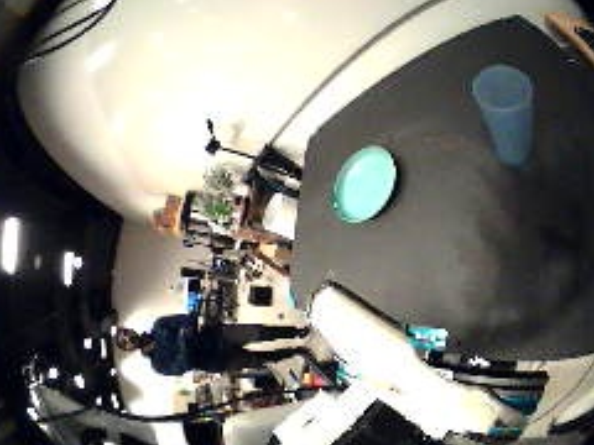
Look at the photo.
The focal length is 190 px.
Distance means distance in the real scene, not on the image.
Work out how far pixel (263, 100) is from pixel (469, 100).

87.1 cm

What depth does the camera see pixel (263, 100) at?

85.5 cm

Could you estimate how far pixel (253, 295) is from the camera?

283.0 cm

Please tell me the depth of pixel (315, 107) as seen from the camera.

86.2 cm

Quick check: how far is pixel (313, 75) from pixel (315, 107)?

18.9 cm

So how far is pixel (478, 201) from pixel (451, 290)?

18.2 cm

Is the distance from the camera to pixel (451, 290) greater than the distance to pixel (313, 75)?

No

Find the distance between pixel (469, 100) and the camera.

29.0 cm

